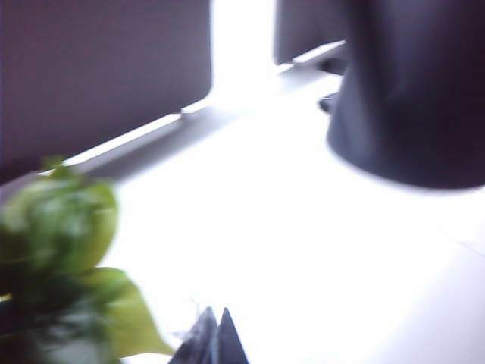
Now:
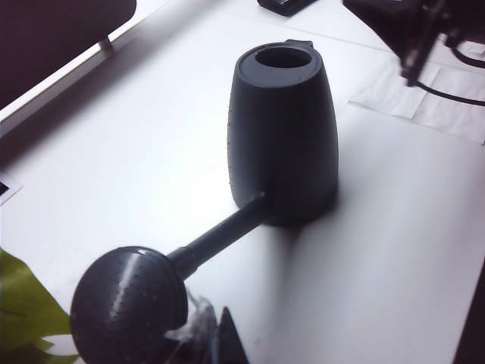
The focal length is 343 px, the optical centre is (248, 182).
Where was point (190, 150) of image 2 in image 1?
[238, 219]
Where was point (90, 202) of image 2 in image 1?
[144, 249]
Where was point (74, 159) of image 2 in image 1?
[136, 207]
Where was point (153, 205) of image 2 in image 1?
[199, 262]
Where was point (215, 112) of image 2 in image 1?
[264, 190]
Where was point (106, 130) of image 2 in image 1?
[167, 188]
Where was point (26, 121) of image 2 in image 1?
[100, 167]
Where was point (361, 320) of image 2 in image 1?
out of view
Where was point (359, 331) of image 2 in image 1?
out of view
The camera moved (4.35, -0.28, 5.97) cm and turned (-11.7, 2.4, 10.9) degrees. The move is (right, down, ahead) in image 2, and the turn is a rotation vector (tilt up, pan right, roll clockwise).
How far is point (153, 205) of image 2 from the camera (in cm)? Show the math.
In image 1: (199, 262)
Lens distortion: small
Corrected for the turn = (199, 262) rotated by (11.7, -2.4, -10.9) degrees = (195, 200)
Shift in x = 195 - 153 = 42 px
Pixels from centre = 195 - 248 = -53 px
Depth = (focal length * move right - pixels from centre * move ahead) / shift = (343 * 4.35 - (-53) * 5.97) / 42 = (1492.05 - (-316.41)) / 42 = 1808.46 / 42 = 43.1 cm
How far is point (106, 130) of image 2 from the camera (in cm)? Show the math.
In image 1: (167, 188)
Lens distortion: small
Corrected for the turn = (167, 188) rotated by (11.7, -2.4, -10.9) degrees = (146, 134)
Shift in x = 146 - 106 = 40 px
Pixels from centre = 146 - 248 = -102 px
Depth = (focal length * move right - pixels from centre * move ahead) / shift = (343 * 4.35 - (-102) * 5.97) / 40 = (1492.05 - (-608.94)) / 40 = 2100.99 / 40 = 52.5 cm
